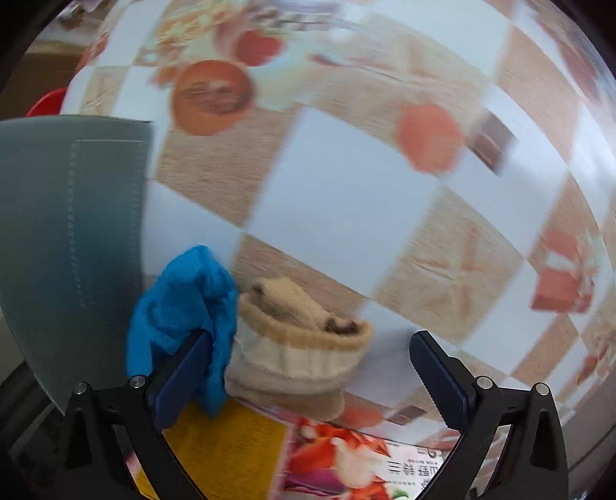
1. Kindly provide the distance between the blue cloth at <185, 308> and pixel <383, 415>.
15.1 cm
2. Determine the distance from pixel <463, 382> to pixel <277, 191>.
10.9 cm
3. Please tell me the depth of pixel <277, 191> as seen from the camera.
10.1 cm
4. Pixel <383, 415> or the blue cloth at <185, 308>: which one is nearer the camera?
the blue cloth at <185, 308>
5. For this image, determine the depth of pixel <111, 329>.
9.1 cm
